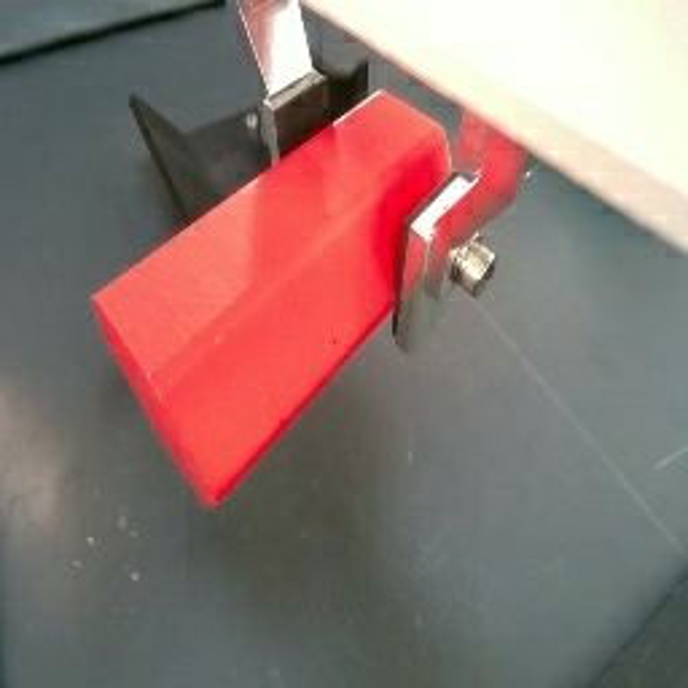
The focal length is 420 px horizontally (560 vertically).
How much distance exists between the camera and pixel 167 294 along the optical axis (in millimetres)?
94

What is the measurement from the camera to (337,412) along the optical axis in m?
0.202

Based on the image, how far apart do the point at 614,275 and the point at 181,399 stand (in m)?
0.257

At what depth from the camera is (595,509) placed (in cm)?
17.9

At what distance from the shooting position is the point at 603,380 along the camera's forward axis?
0.212 metres

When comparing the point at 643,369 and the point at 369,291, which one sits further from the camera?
the point at 643,369

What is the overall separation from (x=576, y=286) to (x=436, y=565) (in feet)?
0.508

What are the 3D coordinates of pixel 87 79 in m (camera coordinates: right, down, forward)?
(-0.212, -0.169, 0.353)

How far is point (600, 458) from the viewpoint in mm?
191

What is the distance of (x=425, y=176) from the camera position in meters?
0.122

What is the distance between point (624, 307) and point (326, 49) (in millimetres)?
292

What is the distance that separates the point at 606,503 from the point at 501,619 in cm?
6.4

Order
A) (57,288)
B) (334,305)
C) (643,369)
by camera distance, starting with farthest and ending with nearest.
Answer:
1. (57,288)
2. (643,369)
3. (334,305)

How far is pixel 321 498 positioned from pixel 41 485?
0.124 m

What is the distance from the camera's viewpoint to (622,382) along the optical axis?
211 mm

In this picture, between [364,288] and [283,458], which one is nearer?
[364,288]

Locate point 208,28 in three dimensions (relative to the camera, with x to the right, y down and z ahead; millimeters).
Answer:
(-123, -229, 401)

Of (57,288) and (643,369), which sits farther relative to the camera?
(57,288)

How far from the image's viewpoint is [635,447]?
194 mm

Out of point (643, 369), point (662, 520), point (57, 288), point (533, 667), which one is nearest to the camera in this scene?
point (533, 667)

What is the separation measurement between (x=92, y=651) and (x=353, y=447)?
0.382ft

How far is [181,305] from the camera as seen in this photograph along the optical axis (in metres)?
0.092

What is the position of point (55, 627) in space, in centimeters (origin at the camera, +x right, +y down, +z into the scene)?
(-10.6, 8.0, 15.7)
